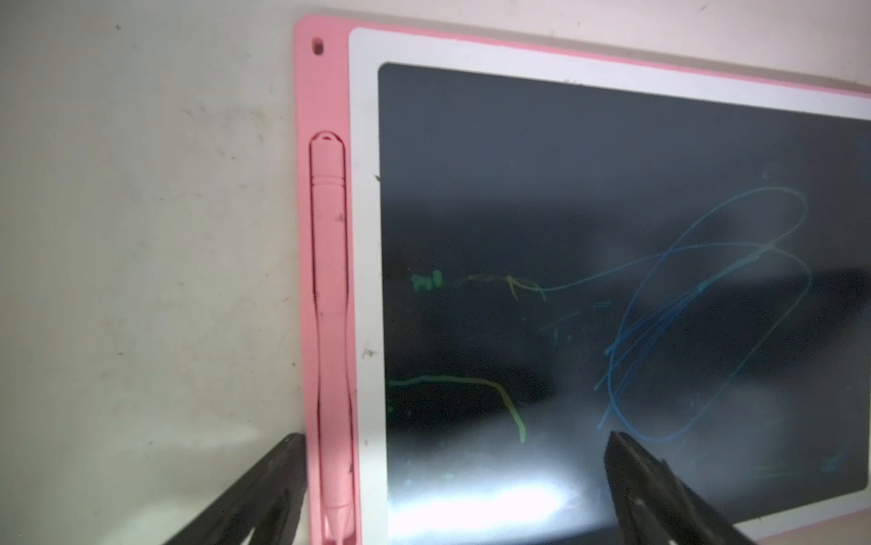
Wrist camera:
Relative to the camera, the pink stylus sits at a depth of 89 millimetres.
Lining up the fingers on the writing tablet means moving them 57 millimetres right and 54 millimetres up.
Lining my fingers up with the pink stylus takes a sideways move of 36 millimetres left.
The remaining forward travel before the fingers are even with the writing tablet is 42 millimetres.
